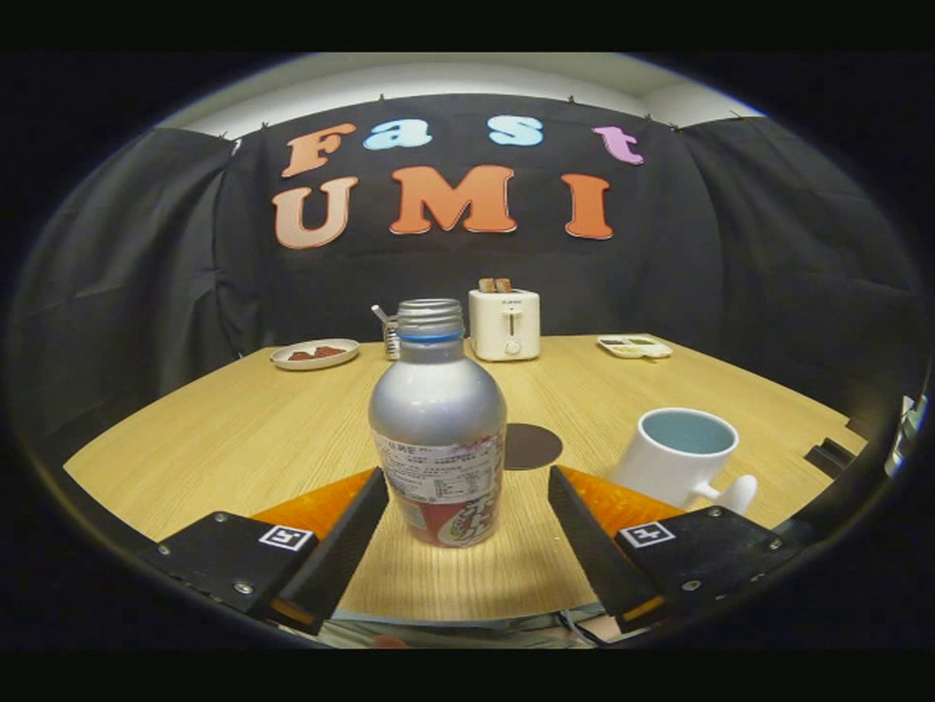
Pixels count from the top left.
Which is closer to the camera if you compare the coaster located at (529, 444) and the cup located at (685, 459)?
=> The cup.
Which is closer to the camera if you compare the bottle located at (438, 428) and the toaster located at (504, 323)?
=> The bottle.
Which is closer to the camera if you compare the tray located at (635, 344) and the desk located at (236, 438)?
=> The desk.
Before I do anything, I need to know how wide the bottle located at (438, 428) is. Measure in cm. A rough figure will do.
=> 6 cm.
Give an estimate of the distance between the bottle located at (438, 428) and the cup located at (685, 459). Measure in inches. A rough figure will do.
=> 5 in.
